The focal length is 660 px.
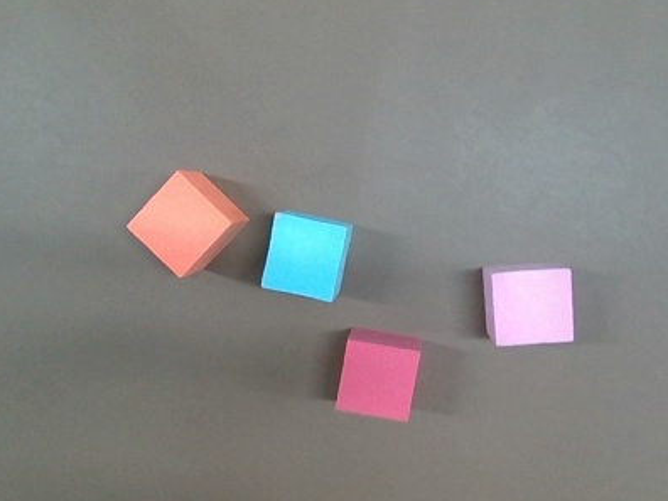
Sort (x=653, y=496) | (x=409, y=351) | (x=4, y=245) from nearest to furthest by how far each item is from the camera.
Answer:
(x=409, y=351) → (x=653, y=496) → (x=4, y=245)

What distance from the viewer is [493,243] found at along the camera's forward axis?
1.835ft

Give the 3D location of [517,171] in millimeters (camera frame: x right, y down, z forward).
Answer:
(157, -68, 553)

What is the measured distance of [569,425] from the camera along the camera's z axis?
562 mm

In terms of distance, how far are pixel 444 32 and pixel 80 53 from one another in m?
0.311

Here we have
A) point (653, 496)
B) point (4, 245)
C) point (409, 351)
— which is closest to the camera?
point (409, 351)

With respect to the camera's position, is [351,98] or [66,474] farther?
[66,474]

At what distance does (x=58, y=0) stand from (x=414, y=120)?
318 millimetres

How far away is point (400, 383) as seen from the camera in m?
0.518

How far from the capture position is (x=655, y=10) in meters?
0.529

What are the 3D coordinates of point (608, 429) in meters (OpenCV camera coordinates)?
(0.247, 0.161, 0.558)

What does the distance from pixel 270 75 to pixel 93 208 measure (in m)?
0.195

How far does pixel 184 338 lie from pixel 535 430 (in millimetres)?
327

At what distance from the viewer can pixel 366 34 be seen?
56.0cm

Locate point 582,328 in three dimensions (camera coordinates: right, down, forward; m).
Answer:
(0.220, 0.068, 0.555)

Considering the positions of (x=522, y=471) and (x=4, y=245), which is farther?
(x=4, y=245)

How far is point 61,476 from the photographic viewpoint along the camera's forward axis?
0.620 m

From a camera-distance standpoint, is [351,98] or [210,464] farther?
[210,464]

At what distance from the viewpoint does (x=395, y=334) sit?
57.1 centimetres

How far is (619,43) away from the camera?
53.5 cm

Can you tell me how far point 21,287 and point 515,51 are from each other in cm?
48.1

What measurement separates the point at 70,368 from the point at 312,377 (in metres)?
0.222

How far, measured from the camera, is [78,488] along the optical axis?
619 millimetres
